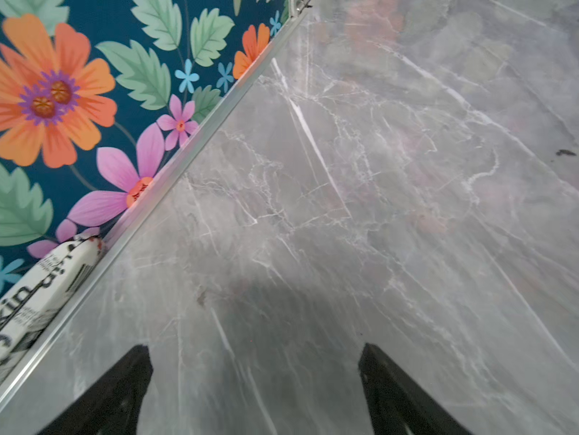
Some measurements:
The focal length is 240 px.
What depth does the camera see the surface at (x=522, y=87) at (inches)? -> 9.0 in
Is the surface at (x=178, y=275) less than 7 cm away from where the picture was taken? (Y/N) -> N
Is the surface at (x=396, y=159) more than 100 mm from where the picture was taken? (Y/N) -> Y
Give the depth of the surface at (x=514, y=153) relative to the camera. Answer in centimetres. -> 19.8 cm
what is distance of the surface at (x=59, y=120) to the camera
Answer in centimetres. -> 17.0 cm
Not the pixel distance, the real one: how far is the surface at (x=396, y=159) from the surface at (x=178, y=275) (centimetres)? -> 18.7 cm
